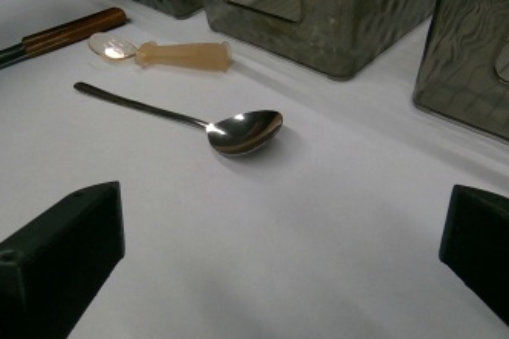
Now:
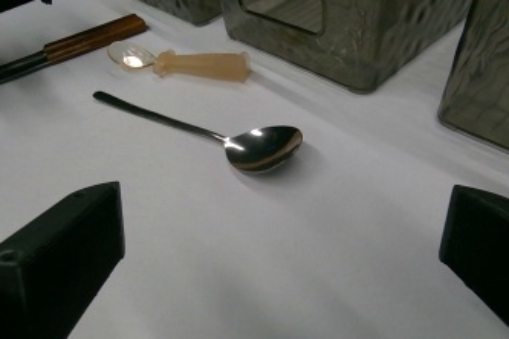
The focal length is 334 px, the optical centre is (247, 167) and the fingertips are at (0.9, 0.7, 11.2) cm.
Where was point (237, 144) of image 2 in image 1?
[219, 129]
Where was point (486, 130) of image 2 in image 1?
[458, 112]
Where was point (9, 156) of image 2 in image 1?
out of view
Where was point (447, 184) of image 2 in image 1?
[422, 162]
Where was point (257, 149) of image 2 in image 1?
[239, 133]
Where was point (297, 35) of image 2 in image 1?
[277, 26]
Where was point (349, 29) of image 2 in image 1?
[327, 19]
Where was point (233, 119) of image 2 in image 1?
[215, 106]
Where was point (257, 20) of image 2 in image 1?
[238, 12]
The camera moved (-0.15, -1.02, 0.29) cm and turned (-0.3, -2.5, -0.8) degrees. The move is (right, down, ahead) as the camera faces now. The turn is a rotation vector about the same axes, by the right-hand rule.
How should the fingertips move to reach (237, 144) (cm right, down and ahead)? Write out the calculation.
In image 1: (219, 129)
Lens distortion: small
With the camera's turn undone = (219, 129) rotated by (0.3, 2.5, 0.8) degrees = (234, 127)
Disparity in y = 127 - 144 = -17 px
Pixels from centre = 127 - 167 = -40 px
Depth = (focal length * move down - pixels from centre * move ahead) / disparity = (334 * (-1.02) - (-40) * 0.29) / (-17) = (-340.68 - (-11.6)) / (-17) = -329.08 / (-17) = 19.4 cm
Right of the camera = (x - centre x) * depth / focal length = (237 - 247) * 19.4 / 334 = -0.6 cm
Down from the camera = (y - centre y) * depth / focal length = (144 - 167) * 19.4 / 334 = -1.3 cm
From the fingertips = (right, down, depth) - fingertips = (-0.6, -1.3, 19.4) - (0.9, 0.7, 11.2) = (-1.5, -2.0, 8.2) cm
Between the fingers? no
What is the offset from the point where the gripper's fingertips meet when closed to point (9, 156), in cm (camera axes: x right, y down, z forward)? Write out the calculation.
In image 1: out of view, so can't triangulate
Depth by eye ≈ 23.4 cm
Right of the camera = (x - centre x) * depth / focal length = (9 - 247) * 23.4 / 334 = -16.7 cm
Down from the camera = (y - centre y) * depth / focal length = (156 - 167) * 23.4 / 334 = -0.8 cm
From the fingertips = (right, down, depth) - fingertips = (-16.7, -0.8, 23.4) - (0.9, 0.7, 11.2) = (-17.6, -1.5, 12.2) cm
Between the fingers? no
